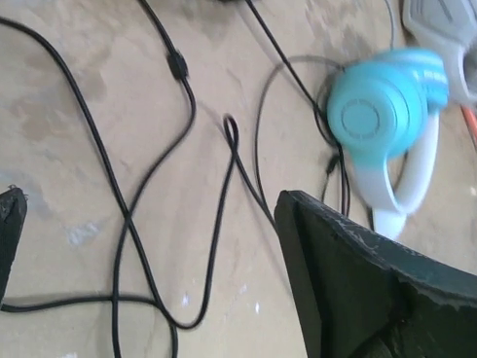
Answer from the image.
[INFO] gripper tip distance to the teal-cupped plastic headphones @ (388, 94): 10.5 in
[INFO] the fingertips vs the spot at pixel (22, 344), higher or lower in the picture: higher
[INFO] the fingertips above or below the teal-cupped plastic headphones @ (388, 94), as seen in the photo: below
